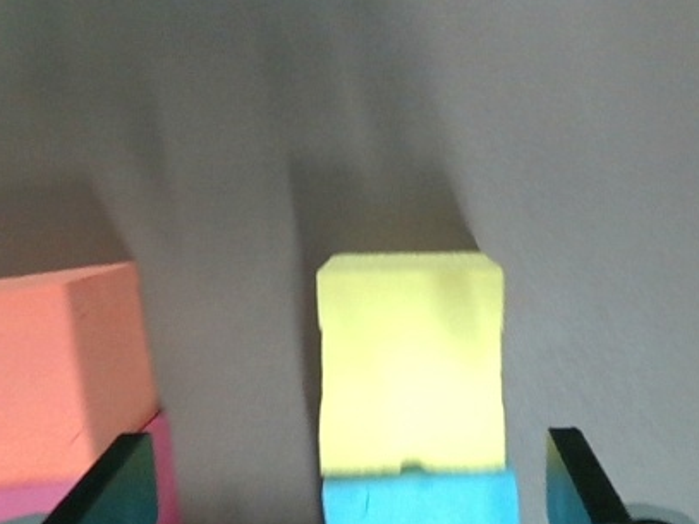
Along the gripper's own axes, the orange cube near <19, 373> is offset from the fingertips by 105 mm to the left, 0 mm up and 41 mm forward.
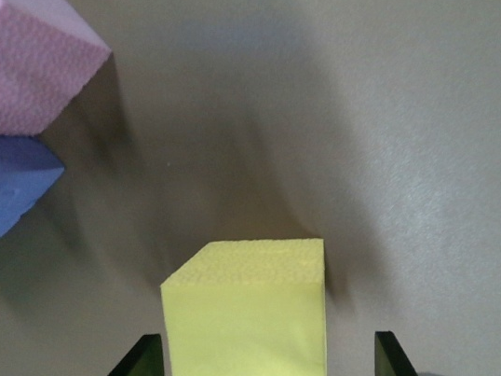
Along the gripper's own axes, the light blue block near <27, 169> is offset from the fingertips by 111 mm to the left, 76 mm up and 9 mm forward.
